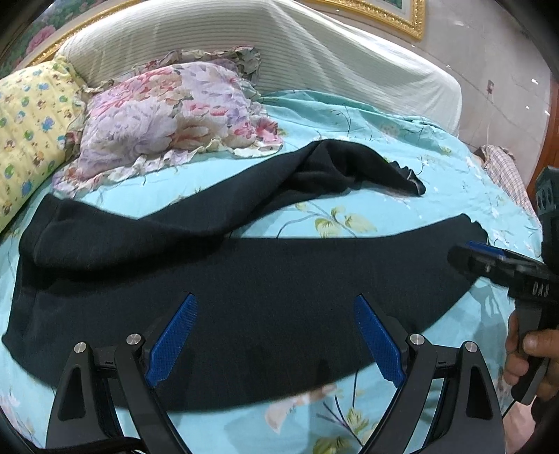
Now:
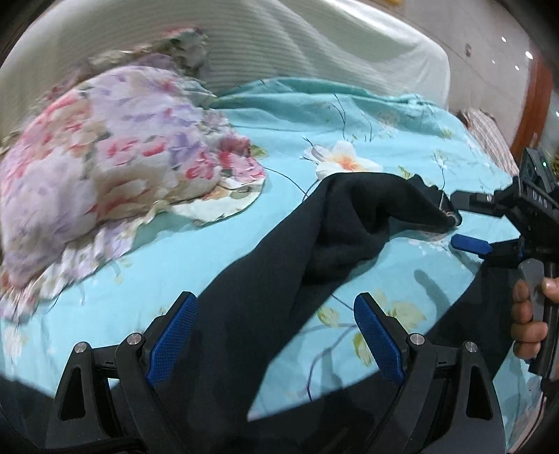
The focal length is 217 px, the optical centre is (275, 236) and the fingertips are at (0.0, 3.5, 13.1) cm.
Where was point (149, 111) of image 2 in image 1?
[218, 92]
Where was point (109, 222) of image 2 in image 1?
[176, 149]
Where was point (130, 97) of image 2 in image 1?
[208, 81]
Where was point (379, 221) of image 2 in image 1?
[350, 172]
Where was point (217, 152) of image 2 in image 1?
[255, 127]
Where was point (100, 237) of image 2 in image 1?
[169, 153]
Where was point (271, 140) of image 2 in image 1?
[292, 127]
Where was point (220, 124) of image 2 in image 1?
[261, 112]
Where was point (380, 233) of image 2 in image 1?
[349, 177]
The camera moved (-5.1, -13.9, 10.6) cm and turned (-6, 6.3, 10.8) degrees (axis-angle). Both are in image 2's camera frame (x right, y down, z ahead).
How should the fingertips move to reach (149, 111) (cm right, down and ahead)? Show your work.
Same point in image 1: (218, 92)
Lens distortion: too large to triangulate
Depth by eye ≈ 19.2 cm
Right of the camera ≈ -14.7 cm
Down from the camera ≈ -14.6 cm
Offset = (right, down, depth) − fingertips = (-14.7, -14.6, 19.2) − (0.0, 3.5, 13.1) = (-14.7, -18.1, 6.1) cm
Between the fingers? no
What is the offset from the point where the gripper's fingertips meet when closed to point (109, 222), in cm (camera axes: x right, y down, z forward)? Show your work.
Same point in image 1: (176, 149)
Lens distortion: too large to triangulate
Depth by eye ≈ 19.6 cm
Right of the camera ≈ -19.1 cm
Down from the camera ≈ -1.6 cm
Offset = (right, down, depth) − fingertips = (-19.1, -1.6, 19.6) − (0.0, 3.5, 13.1) = (-19.1, -5.1, 6.5) cm
Between the fingers? no
